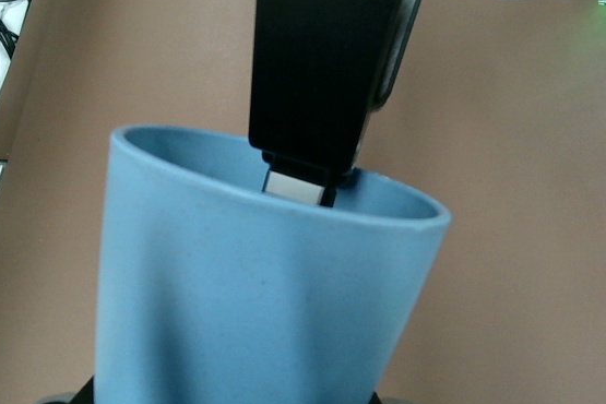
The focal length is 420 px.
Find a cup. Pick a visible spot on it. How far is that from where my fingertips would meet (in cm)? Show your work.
Where the fingertips would meet: pixel (233, 363), depth ≈ 16.4 cm
Cup: pixel (254, 308), depth ≈ 8.3 cm
Ahead = object depth - fingertip depth = 8.3 - 16.4 = -8.1 cm
Right of the fingertips ≈ 0.9 cm
Down from the fingertips ≈ -4.2 cm
Straight-line distance = sqrt(ahead^2 + right^2 + down^2) = sqrt((-8.1)^2 + 0.9^2 + (-4.2)^2) = 9.2 cm
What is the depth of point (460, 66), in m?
0.64
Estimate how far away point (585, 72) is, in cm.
63.9
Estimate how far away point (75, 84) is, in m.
0.63
